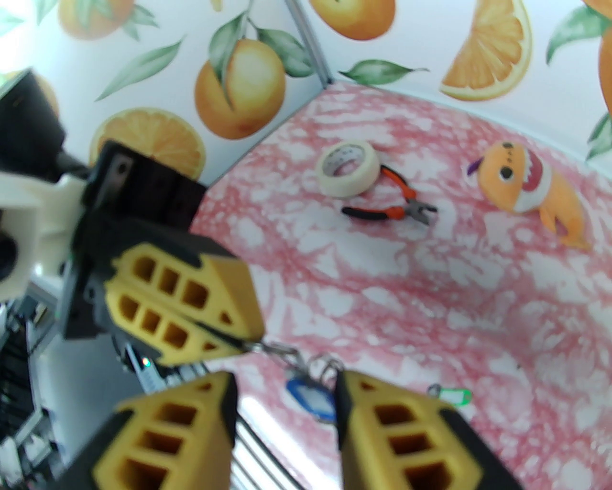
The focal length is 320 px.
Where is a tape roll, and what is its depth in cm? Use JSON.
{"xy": [355, 183], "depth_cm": 52.5}
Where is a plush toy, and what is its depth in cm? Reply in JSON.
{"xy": [519, 183], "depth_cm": 34.3}
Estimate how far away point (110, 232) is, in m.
0.120
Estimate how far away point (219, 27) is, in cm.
64.3
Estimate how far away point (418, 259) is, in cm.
43.6
